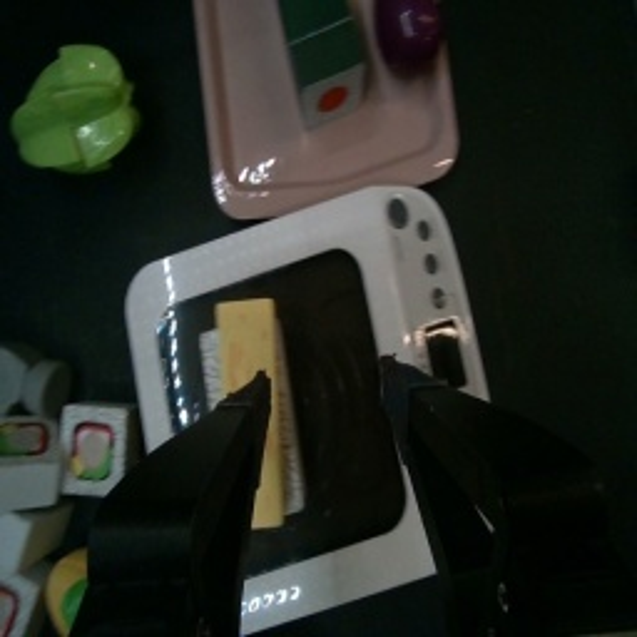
Point to a green toy, then give the depth in metres.
<75, 113>, 0.22 m
So how far away from us is the spot at pixel <21, 274> in this picture (metres)?
0.24
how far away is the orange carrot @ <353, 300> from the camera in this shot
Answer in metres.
not in the image
Along the viewing direction, how far away is the pink tray @ <262, 113> (metres)?
0.25
i need the depth for the spot at pixel <73, 135>
Answer in metres.
0.22
